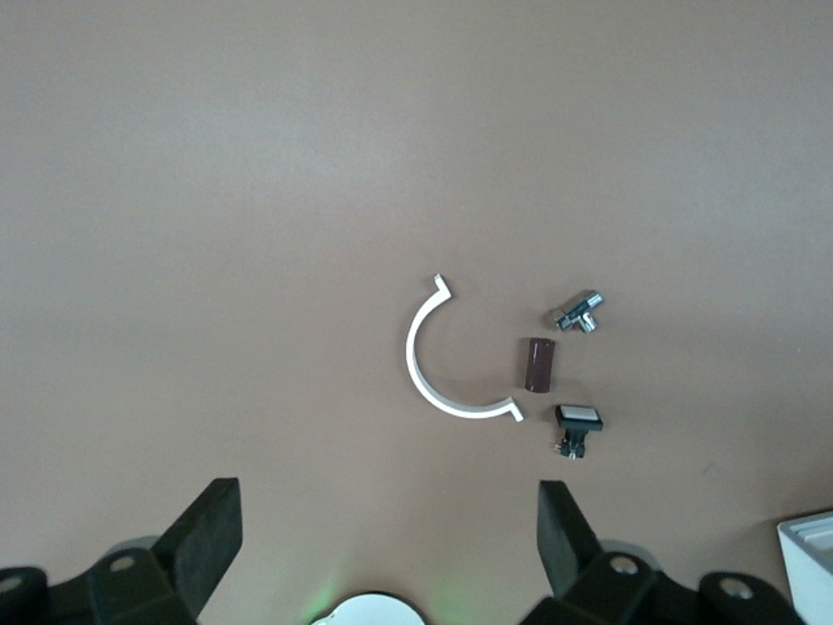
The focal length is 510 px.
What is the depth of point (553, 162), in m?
0.57
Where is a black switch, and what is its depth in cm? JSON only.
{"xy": [577, 423], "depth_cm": 58.9}
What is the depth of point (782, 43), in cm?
52.8
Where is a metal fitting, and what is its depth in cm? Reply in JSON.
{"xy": [579, 310], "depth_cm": 57.7}
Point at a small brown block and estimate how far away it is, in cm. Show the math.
Position in the image: (538, 362)
Opposite edges: (536, 392), (543, 338)
Size in the image = sqrt((543 - 536)^2 + (392 - 338)^2) = 54 px
True size: about 6.5 cm
Depth = focal length * true size / size in the image = 510 * 6.5 / 54 = 61.4 cm
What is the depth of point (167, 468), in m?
0.68
